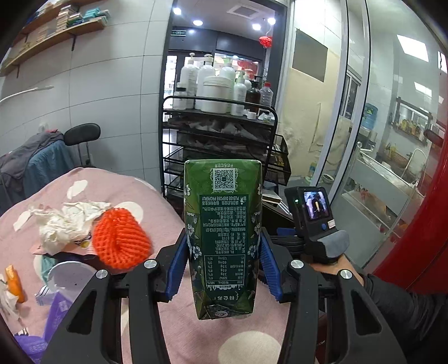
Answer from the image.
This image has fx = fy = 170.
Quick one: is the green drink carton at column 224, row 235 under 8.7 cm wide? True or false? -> true
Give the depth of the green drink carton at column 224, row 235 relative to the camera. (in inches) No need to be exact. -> 4 in from the camera.
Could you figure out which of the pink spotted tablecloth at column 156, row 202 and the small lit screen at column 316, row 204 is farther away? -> The more distant is the pink spotted tablecloth.
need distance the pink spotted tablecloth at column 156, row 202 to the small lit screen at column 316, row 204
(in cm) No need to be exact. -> Approximately 29 cm.
